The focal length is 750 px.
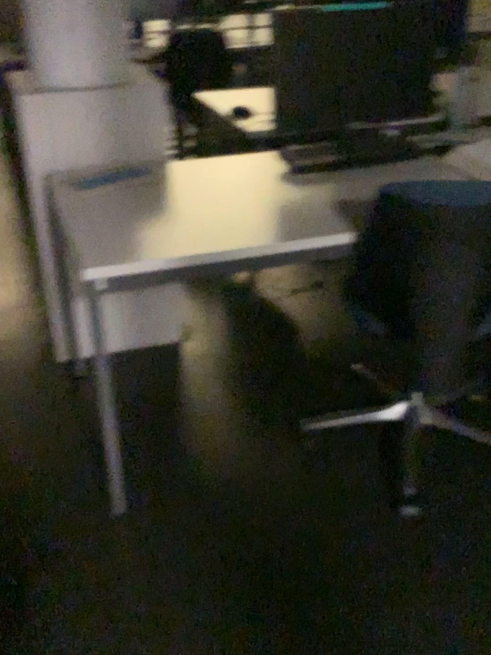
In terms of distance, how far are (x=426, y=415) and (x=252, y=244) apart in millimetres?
754

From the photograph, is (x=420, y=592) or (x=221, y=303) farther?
(x=221, y=303)

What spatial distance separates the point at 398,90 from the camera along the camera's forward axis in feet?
7.97

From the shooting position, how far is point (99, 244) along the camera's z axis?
180 cm

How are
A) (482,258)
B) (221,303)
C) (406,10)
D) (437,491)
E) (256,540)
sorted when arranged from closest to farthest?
(482,258), (256,540), (437,491), (406,10), (221,303)

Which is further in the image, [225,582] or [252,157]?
[252,157]

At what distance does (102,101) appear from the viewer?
7.96 ft

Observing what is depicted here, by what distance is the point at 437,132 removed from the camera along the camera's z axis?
2493mm

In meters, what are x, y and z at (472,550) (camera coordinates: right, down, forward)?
(0.57, 0.56, 1.89)

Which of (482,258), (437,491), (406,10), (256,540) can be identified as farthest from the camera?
(406,10)

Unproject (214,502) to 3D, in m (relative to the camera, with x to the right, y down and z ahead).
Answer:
(-0.09, 0.48, 2.08)

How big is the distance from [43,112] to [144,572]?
4.76 feet

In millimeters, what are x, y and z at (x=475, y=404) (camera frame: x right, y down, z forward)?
(707, 237, 2307)

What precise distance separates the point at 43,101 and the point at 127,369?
3.11 feet

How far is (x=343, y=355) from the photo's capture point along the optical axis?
108 inches

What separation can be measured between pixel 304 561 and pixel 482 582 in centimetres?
43

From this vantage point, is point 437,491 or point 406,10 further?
point 406,10

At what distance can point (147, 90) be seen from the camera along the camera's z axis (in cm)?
244

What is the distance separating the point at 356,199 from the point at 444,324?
1.47 ft

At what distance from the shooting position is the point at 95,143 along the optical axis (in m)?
2.45

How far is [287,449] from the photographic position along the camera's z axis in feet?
7.47

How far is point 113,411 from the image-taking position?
96.6 inches

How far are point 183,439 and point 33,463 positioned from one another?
45cm
